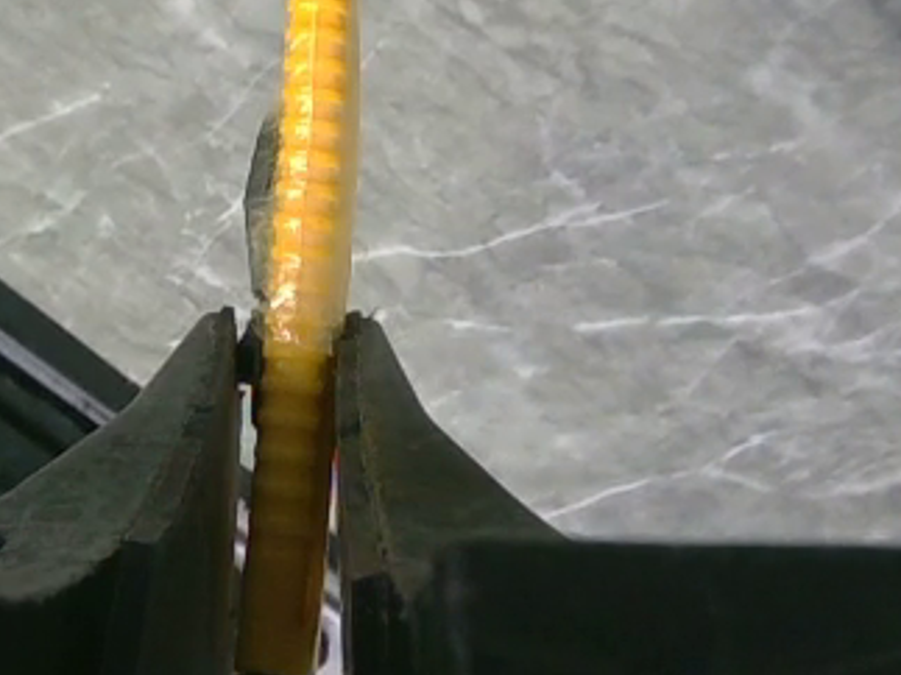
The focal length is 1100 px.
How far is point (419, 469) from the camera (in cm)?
9.2
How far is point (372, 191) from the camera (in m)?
0.374
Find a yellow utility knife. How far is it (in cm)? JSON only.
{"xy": [313, 46], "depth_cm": 14.0}
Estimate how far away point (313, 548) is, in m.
0.124
